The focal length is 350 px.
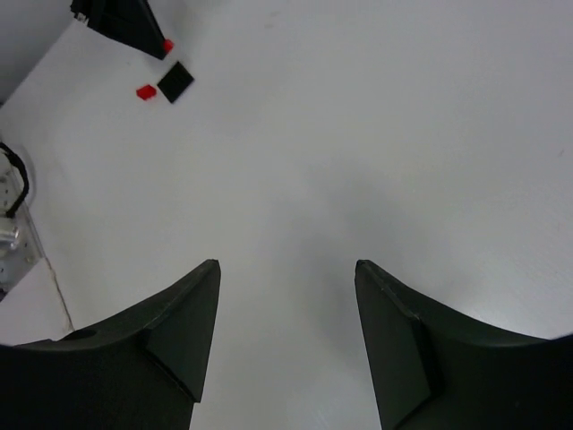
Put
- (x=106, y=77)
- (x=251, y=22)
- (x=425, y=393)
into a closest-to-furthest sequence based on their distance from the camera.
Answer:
(x=425, y=393)
(x=251, y=22)
(x=106, y=77)

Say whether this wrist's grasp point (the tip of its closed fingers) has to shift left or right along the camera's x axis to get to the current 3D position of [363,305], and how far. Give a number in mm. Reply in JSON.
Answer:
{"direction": "right", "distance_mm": 30}

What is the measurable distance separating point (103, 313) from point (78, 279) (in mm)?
72

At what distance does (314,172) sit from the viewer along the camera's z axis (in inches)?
15.13

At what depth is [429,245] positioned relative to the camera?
1.065 ft

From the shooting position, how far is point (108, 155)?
20.34 inches

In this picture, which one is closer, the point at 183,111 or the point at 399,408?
the point at 399,408

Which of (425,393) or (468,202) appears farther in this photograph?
(468,202)

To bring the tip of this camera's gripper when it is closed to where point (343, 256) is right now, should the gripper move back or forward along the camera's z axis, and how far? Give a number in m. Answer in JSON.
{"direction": "forward", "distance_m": 0.204}

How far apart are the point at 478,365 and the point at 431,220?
0.962ft

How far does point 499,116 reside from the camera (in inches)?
12.81

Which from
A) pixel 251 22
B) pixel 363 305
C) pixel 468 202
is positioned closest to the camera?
pixel 363 305

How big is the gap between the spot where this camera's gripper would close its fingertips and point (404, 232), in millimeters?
216

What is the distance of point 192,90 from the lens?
0.480 m

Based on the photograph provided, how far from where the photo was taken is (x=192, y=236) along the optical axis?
1.403 feet

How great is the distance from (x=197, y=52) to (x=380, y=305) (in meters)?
0.491

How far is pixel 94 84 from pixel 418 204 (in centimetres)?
54.0

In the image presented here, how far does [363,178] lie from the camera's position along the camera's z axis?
36.2cm

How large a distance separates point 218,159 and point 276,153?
8.0 centimetres

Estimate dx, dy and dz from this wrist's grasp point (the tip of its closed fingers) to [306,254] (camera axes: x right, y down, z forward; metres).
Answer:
(0.017, 0.015, 0.219)

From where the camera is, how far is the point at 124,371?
0.064m

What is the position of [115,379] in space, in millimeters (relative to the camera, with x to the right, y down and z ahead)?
(-31, 28, 61)

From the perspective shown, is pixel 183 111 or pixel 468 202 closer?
pixel 468 202

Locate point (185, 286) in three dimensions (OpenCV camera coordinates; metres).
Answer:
(-0.034, 0.021, 0.111)

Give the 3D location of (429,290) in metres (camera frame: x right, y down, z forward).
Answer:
(0.123, 0.064, 0.317)

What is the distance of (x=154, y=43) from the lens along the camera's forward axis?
422 mm

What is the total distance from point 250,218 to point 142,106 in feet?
0.853
